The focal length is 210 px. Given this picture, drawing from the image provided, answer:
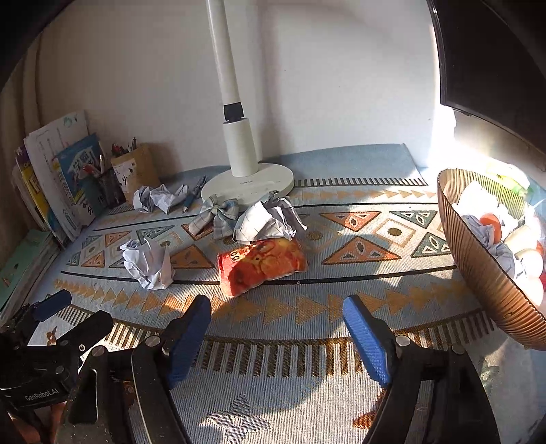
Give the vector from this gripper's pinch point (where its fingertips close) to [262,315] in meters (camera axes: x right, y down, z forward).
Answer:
(-0.012, 0.024, 0.040)

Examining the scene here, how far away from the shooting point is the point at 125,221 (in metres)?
0.341

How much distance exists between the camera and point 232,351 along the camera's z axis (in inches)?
5.75

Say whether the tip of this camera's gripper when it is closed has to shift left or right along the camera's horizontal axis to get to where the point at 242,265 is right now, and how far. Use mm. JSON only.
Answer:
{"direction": "left", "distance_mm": 31}

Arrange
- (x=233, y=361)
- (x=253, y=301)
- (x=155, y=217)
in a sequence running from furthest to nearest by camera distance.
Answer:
1. (x=155, y=217)
2. (x=253, y=301)
3. (x=233, y=361)

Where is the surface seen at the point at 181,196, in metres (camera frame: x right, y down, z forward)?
(-0.162, -0.080, 0.333)

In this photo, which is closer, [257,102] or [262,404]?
[262,404]

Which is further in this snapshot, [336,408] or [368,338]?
[336,408]

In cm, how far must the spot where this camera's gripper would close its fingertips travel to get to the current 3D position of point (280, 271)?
6.0

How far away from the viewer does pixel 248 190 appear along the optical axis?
31.0 cm

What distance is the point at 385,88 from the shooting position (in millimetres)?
281

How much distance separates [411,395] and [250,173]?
0.362 m

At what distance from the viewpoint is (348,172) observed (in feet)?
1.150

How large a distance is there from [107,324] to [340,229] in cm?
25.1

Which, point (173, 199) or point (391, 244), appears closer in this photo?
point (391, 244)

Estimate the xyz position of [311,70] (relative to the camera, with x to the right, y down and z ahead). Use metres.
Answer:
(0.064, -0.310, 0.281)

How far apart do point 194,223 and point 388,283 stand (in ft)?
0.807

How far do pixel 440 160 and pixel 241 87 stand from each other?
457mm

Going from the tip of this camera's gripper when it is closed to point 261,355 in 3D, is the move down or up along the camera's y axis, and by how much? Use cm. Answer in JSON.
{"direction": "down", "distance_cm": 4.8}

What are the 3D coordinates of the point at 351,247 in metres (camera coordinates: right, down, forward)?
(0.082, 0.005, 0.216)

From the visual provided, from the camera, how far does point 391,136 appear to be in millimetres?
344

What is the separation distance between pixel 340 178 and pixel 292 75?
0.703 ft

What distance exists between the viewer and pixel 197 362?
5.49 inches

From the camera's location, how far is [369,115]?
1.066ft

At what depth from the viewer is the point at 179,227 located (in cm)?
28.9

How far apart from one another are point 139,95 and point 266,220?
17.31 inches

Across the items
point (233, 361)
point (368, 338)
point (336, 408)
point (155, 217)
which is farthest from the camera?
point (155, 217)
